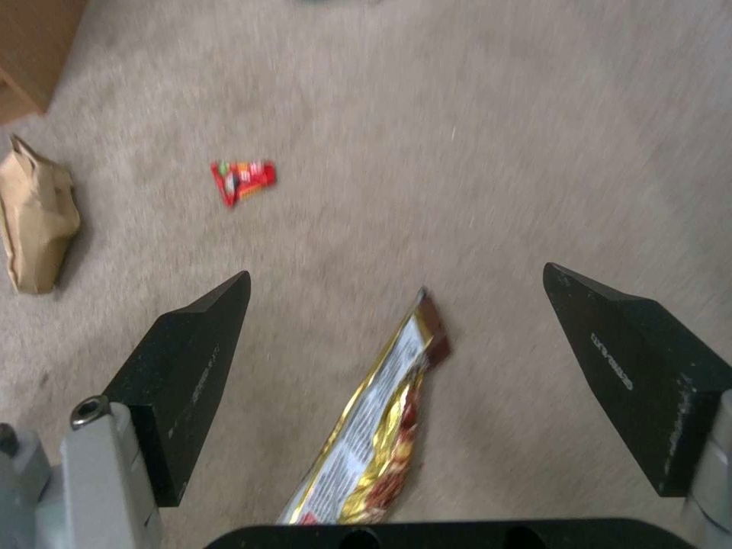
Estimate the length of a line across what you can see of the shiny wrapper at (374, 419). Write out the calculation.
True span ≈ 6.0 cm
Endpoints: (347, 403), (414, 443)
Apparent span = √((414 - 347)² + (443 - 403)²) = 78 px
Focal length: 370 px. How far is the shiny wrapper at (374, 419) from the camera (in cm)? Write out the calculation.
Distance = focal length × true span / apparent span = 370 × 6.0 / 78 = 28.5 cm
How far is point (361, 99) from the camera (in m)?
0.45
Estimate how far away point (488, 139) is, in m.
0.38
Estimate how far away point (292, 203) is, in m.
0.41
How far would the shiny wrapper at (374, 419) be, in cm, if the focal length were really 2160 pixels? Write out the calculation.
Distance = focal length × true span / apparent span = 2160 × 6.0 / 78 = 166.2 cm
